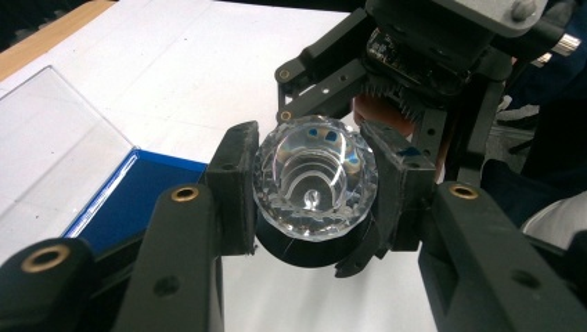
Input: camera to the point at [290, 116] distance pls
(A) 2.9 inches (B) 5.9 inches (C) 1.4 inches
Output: B
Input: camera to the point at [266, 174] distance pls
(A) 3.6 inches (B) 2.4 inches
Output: A
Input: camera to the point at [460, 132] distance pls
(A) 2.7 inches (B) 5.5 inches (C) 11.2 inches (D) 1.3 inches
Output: B
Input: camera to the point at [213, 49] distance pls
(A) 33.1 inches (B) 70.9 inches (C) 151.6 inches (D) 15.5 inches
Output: D
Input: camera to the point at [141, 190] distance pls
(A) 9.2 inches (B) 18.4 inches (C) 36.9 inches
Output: A
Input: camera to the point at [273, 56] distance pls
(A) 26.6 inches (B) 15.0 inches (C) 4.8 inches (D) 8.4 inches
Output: B
